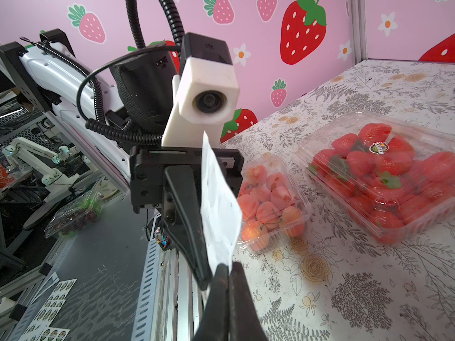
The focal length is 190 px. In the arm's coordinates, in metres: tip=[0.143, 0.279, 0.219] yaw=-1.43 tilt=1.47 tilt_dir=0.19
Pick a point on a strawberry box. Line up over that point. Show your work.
Strawberry box: at (386, 174)
Going straight down, the gripper lands: below the picture
Offset right in the picture ≈ 0.176 m
Offset up in the picture ≈ 0.165 m
Picture right, in the arm's axes = (cos(yaw), sin(yaw)) = (cos(-1.43), sin(-1.43)) = (0.140, -0.990)
Picture up, in the arm's axes = (-sin(yaw), cos(yaw)) = (0.990, 0.140)
Move = offset right * picture right + offset up * picture up = 0.176 * (0.140, -0.990) + 0.165 * (0.990, 0.140) = (0.188, -0.151) m
Target = tip + move = (0.143, 0.279) + (0.188, -0.151) = (0.331, 0.128) m
Distance to move = sqrt(0.188^2 + (-0.151)^2) = 0.241 m
Lined up before the move (within 0.02 m)? 0.241 >= 0.02, so no
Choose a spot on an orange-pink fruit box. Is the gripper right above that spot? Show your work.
Orange-pink fruit box: at (271, 204)
Going straight down, the gripper lands: below the picture
Offset right in the picture ≈ 0.013 m
Offset up in the picture ≈ 0.184 m
Picture right, in the arm's axes = (cos(yaw), sin(yaw)) = (cos(-1.43), sin(-1.43)) = (0.140, -0.990)
Picture up, in the arm's axes = (-sin(yaw), cos(yaw)) = (0.990, 0.140)
Move = offset right * picture right + offset up * picture up = 0.013 * (0.140, -0.990) + 0.184 * (0.990, 0.140) = (0.184, 0.013) m
Target = tip + move = (0.143, 0.279) + (0.184, 0.013) = (0.327, 0.292) m
Distance to move = sqrt(0.184^2 + 0.013^2) = 0.184 m
Lined up (within 0.02 m)? 0.184 >= 0.02, so no
